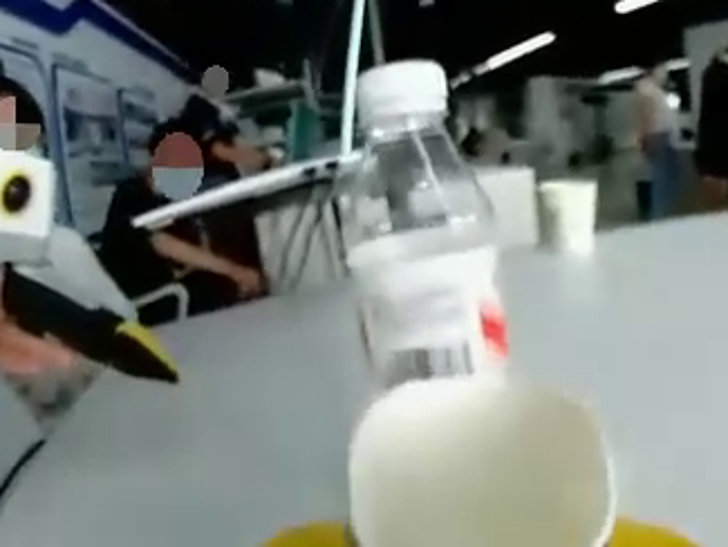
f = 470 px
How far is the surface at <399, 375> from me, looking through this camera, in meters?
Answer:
It's about 0.166 meters away.
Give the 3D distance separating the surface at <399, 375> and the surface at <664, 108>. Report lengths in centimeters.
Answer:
It's about 387.4 centimeters.
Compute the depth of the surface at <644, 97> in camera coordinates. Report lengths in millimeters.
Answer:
About 3109 millimeters from the camera.
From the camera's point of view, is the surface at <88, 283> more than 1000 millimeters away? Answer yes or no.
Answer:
No.
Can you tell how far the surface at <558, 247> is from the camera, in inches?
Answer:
Roughly 21.7 inches from the viewpoint.
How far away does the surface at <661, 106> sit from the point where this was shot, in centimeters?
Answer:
Approximately 302.1 centimeters.
